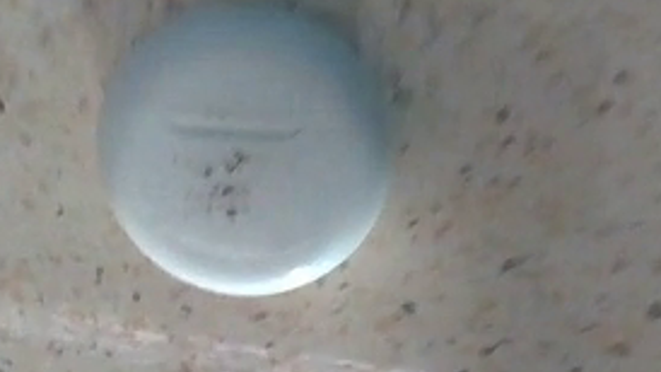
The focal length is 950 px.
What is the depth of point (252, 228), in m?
0.16
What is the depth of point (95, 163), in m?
0.17
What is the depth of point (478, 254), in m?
0.18
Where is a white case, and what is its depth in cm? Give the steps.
Location: (249, 150)
Edges: (244, 3), (244, 295)
Span in the image = 295 − 3 = 292 px
True span ≈ 4.9 cm
Depth = focal length × true span / span in the image = 950 × 4.9 / 292 = 15.9 cm
